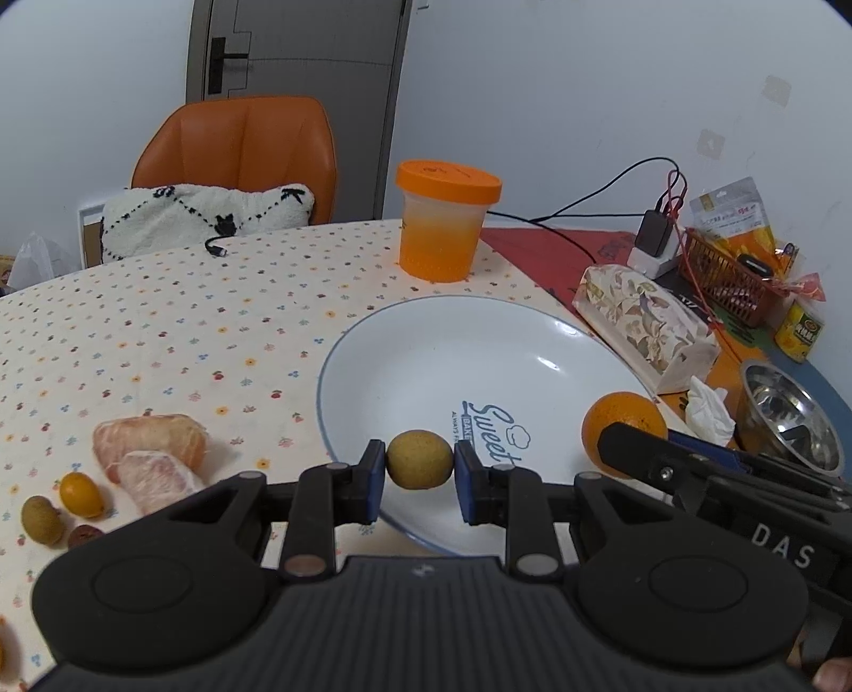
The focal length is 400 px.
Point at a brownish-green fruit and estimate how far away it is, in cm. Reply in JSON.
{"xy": [418, 458], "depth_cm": 13.8}
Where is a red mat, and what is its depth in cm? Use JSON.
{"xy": [553, 256], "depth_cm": 49.1}
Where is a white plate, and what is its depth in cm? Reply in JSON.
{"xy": [532, 340], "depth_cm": 28.2}
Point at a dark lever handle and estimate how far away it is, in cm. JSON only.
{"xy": [219, 63], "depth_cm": 101.4}
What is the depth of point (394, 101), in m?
1.45
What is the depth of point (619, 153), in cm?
72.7
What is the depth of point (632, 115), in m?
0.66
